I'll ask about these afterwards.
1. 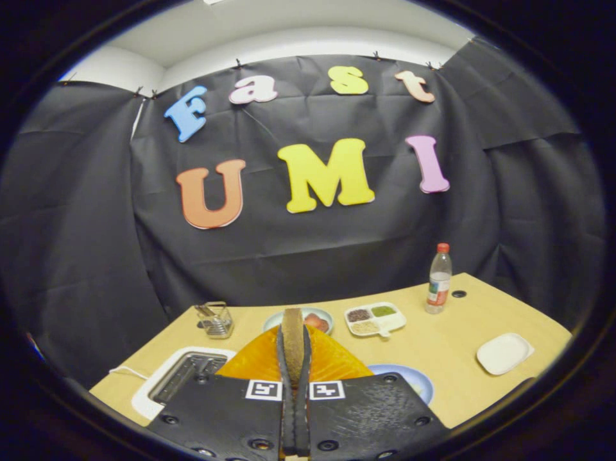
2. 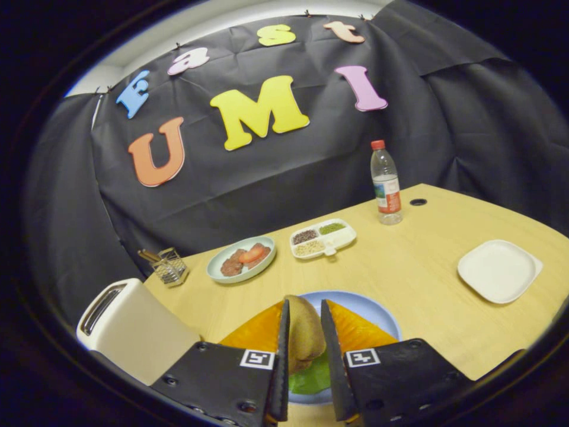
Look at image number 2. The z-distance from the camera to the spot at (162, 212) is 73.8 centimeters.
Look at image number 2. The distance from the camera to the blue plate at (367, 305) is 20.2 centimeters.
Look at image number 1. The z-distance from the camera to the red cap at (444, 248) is 45.9 centimeters.
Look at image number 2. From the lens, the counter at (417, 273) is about 23.8 centimeters away.
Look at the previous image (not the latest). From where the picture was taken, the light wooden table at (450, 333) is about 35.8 centimeters away.
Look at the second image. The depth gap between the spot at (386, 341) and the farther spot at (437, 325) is 6.2 centimeters.
